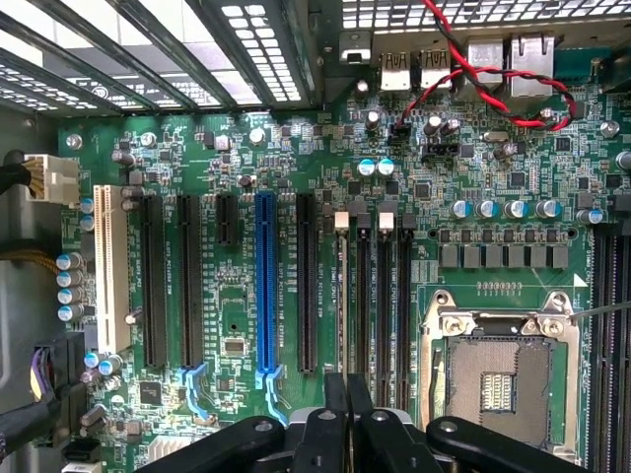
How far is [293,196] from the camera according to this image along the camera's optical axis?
19.8cm

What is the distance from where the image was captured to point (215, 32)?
0.379 feet

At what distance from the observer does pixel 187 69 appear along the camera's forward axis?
0.477 feet

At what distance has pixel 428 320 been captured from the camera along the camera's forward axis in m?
0.194

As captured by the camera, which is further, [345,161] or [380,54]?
[345,161]

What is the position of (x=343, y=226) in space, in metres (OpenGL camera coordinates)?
(0.013, 0.007, -0.178)

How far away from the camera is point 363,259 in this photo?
0.637ft

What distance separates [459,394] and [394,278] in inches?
2.64

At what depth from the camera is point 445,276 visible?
0.633 ft

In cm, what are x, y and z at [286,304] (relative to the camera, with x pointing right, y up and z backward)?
(-1.5, -3.3, -20.1)

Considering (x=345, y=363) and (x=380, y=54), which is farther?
(x=345, y=363)

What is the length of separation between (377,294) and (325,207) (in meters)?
0.051

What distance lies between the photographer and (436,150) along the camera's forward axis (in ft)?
0.603

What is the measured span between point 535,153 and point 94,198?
21.7 centimetres

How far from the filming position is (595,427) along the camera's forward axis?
0.189m

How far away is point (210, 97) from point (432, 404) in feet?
0.614

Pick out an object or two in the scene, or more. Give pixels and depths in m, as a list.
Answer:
- open CPU socket [498, 379]: 0.192 m
- ram [340, 295]: 0.197 m
